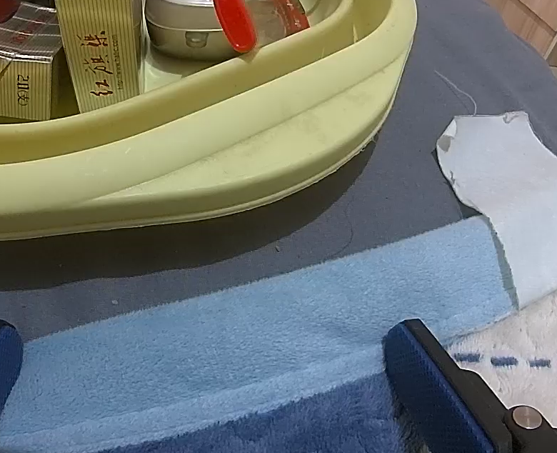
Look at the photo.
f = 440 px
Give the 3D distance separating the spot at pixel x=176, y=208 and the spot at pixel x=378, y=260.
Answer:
Looks like 5.8 centimeters.
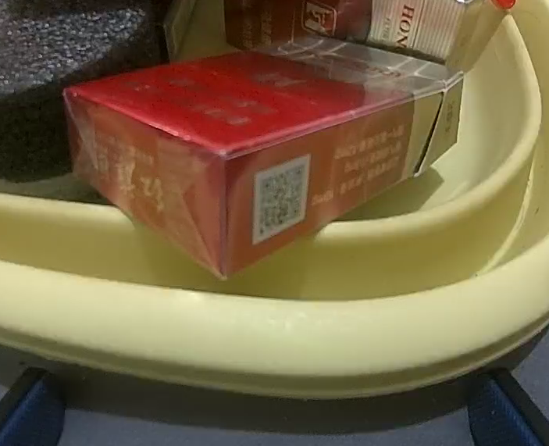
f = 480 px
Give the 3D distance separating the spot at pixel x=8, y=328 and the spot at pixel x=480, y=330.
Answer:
Looks like 8.1 centimeters.
